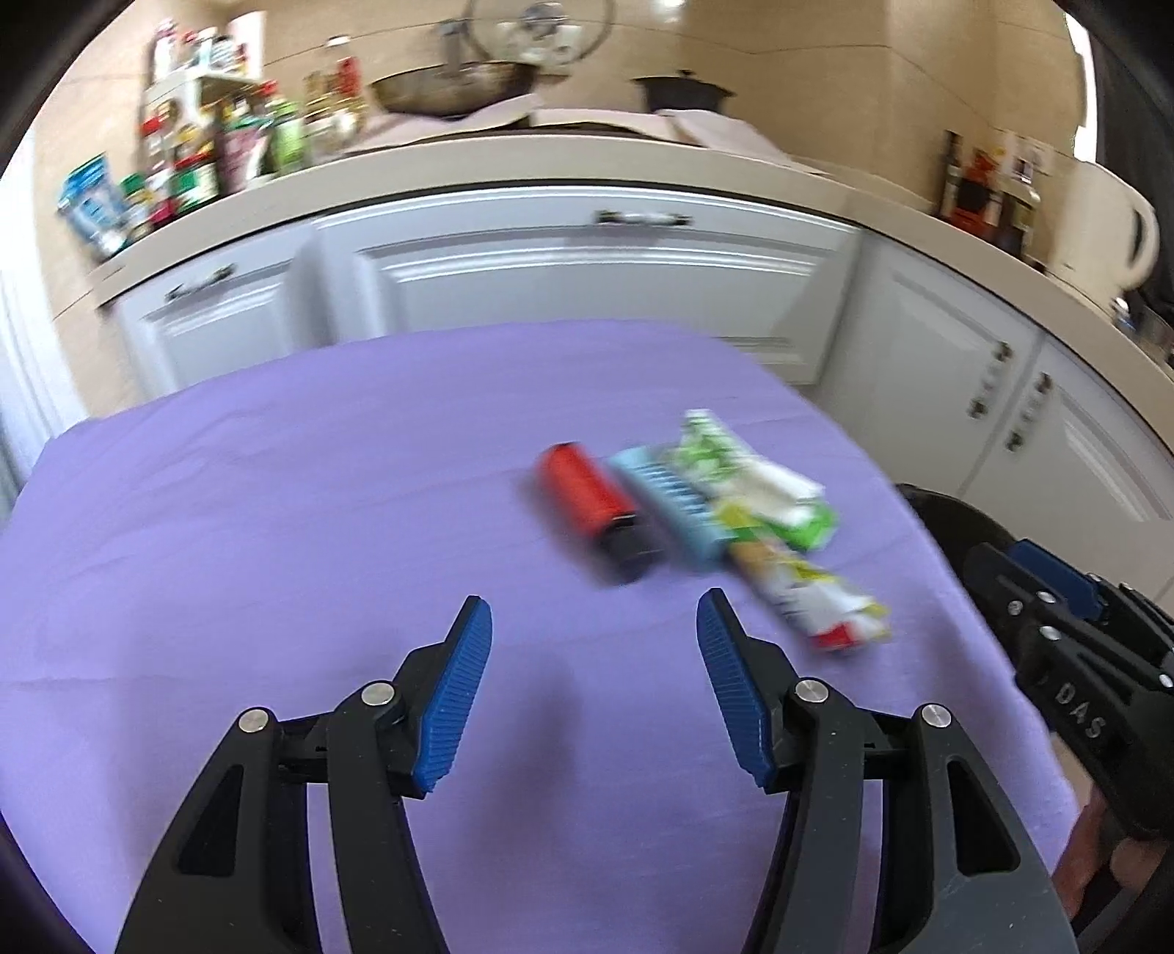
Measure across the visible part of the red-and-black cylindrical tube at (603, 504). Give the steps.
Physical size: about 2.6 cm
Edges: (576, 530), (620, 489)
Apparent size = sqrt((620 - 576)^2 + (530 - 489)^2) = 60 px
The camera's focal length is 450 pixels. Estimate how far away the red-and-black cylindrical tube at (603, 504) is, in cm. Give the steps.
Distance from the camera = focal length * physical size / apparent size = 450 * 2.6 / 60 = 19.5 cm
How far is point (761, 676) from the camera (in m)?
0.082
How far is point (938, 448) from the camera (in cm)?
53.5
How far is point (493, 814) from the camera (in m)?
0.112
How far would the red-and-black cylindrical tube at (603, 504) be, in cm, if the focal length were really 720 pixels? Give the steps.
Distance from the camera = focal length * physical size / apparent size = 720 * 2.6 / 60 = 31.2 cm
